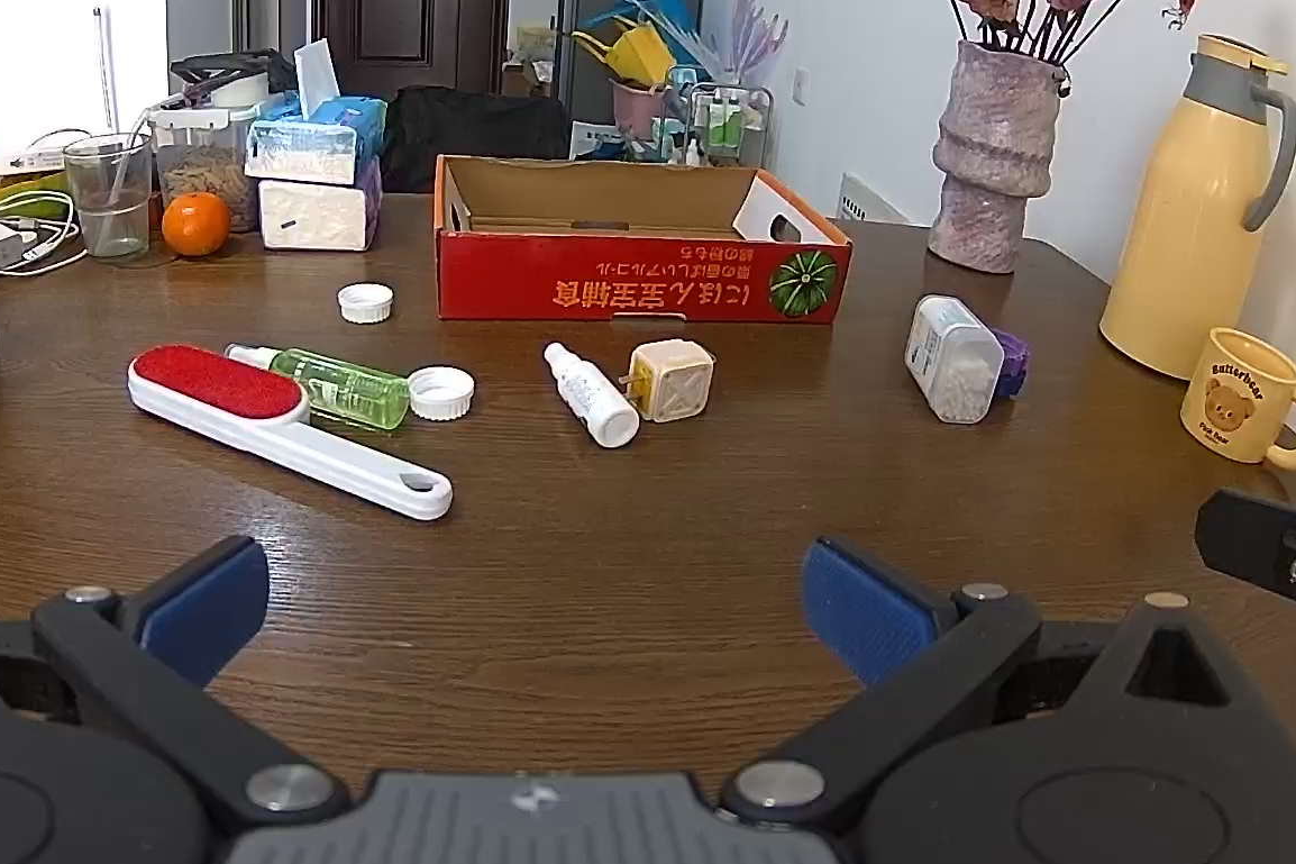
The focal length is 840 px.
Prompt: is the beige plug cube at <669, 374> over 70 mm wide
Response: No.

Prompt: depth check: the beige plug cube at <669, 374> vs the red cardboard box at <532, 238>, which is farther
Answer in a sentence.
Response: Seen from the camera, of the beige plug cube at <669, 374> and the red cardboard box at <532, 238> the further one is the red cardboard box.

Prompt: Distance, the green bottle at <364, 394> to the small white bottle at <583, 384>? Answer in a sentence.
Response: The segment joining the green bottle at <364, 394> and the small white bottle at <583, 384> has a length of 131 mm.

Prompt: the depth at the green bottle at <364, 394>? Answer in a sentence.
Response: The green bottle at <364, 394> has a depth from the camera of 485 mm.

